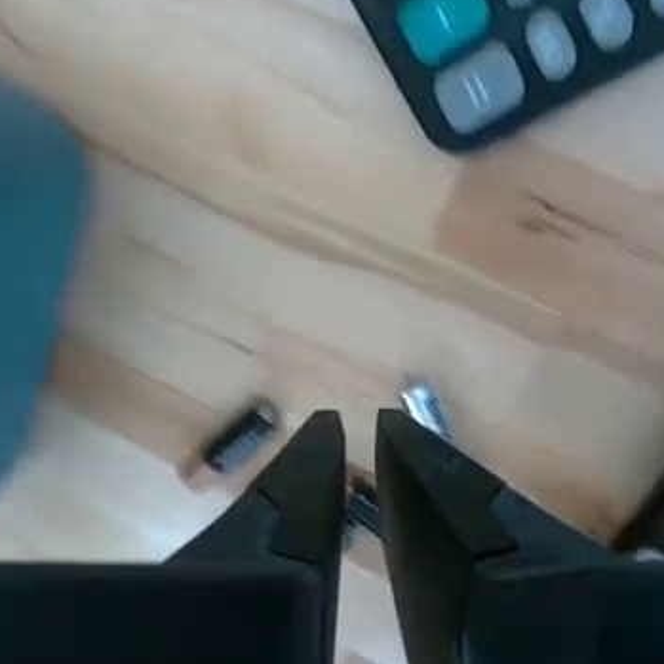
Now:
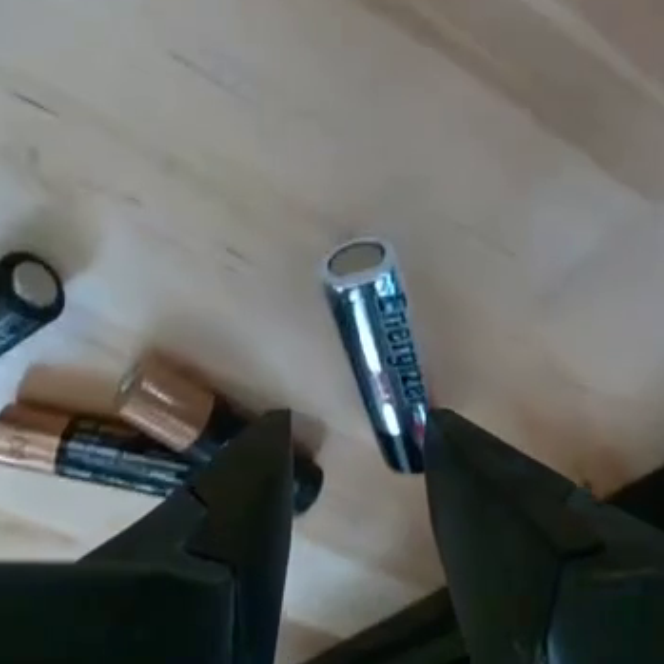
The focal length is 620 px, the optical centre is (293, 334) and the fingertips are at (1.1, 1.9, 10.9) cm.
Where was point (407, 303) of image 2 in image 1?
[440, 403]
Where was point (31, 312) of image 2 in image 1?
[267, 425]
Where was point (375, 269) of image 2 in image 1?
[421, 386]
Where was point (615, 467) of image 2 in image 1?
[605, 517]
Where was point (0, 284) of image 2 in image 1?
[253, 414]
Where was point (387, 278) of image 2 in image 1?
[424, 390]
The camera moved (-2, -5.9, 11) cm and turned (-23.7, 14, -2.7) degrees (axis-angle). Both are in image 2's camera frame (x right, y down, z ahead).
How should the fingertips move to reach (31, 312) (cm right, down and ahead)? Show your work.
Match in image 1: (267, 425)
Lens distortion: small
Corrected for the turn = (267, 425) rotated by (23.7, -14, 2.7) degrees = (107, 156)
Shift in y = 156 - 312 = -156 px
Pixels from centre = 156 - 334 = -178 px
Depth = (focal length × move down - pixels from centre × move ahead) / shift = (620 × (-5.9) - (-178) × 11) / (-156) = (-3658 - (-1958)) / (-156) = -1700 / (-156) = 10.9 cm
Right of the camera = (x - centre x) × depth / focal length = (31 - 293) × 10.9 / 620 = -4.6 cm
Down from the camera = (y - centre y) × depth / focal length = (312 - 334) × 10.9 / 620 = -0.4 cm
Offset = (right, down, depth) - fingertips = (-4.6, -0.4, 10.9) - (1.1, 1.9, 10.9) = (-5.7, -2.3, 0.0) cm
Is that point where the fingertips would close? no
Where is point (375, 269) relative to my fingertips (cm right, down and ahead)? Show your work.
Match in image 1: (421, 386)
Lens distortion: small
Corrected for the turn = (421, 386) rotated by (23.7, -14, 2.7) degrees = (272, 125)
Shift in y = 125 - 269 = -144 px
Pixels from centre = 125 - 334 = -209 px
Depth = (focal length × move down - pixels from centre × move ahead) / shift = (620 × (-5.9) - (-209) × 11) / (-144) = (-3658 - (-2299)) / (-144) = -1359 / (-144) = 9.4 cm
Right of the camera = (x - centre x) × depth / focal length = (375 - 293) × 9.4 / 620 = 1.2 cm
Down from the camera = (y - centre y) × depth / focal length = (269 - 334) × 9.4 / 620 = -1.0 cm
Offset = (right, down, depth) - fingertips = (1.2, -1.0, 9.4) - (1.1, 1.9, 10.9) = (0.1, -2.9, -1.5) cm
Is that point where the fingertips would close? no
